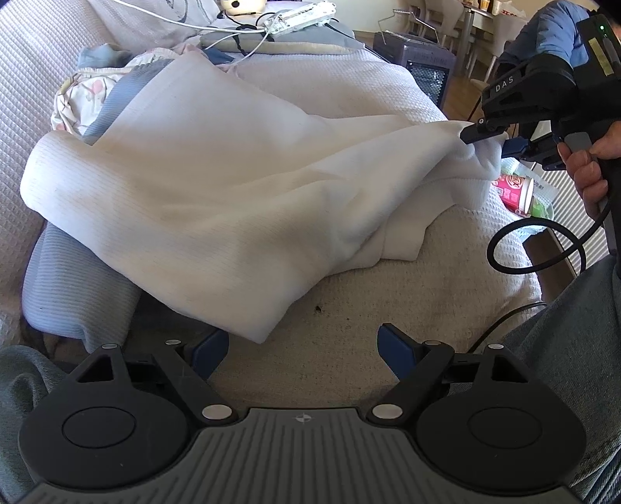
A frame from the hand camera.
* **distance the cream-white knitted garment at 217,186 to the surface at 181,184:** 3.2 cm
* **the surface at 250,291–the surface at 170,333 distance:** 9.2 cm
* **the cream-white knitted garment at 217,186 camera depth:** 23.0 cm
